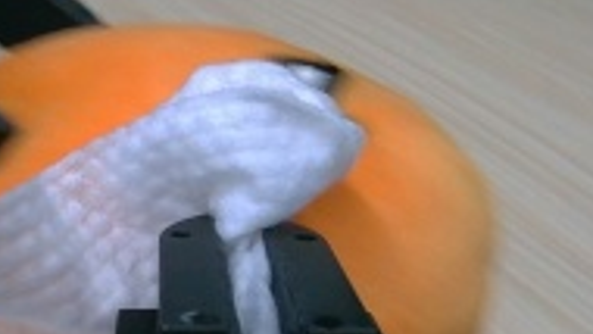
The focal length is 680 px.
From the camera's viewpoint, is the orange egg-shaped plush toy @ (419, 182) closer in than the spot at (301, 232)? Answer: no
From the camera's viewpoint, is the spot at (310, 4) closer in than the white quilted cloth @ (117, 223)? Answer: no
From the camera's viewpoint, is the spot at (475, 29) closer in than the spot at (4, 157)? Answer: no
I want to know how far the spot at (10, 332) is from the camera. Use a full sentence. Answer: From the viewpoint of this photo, the spot at (10, 332) is 11.6 cm away.
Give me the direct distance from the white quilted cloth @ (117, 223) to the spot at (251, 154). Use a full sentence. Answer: The actual distance between the white quilted cloth @ (117, 223) and the spot at (251, 154) is close to 2.7 cm.
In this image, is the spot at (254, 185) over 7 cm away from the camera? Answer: yes
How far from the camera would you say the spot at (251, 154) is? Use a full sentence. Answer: In this image, the depth of the spot at (251, 154) is roughly 11.6 cm.
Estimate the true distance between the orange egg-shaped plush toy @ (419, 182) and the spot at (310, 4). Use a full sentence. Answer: The orange egg-shaped plush toy @ (419, 182) and the spot at (310, 4) sit about 26.6 cm from each other.
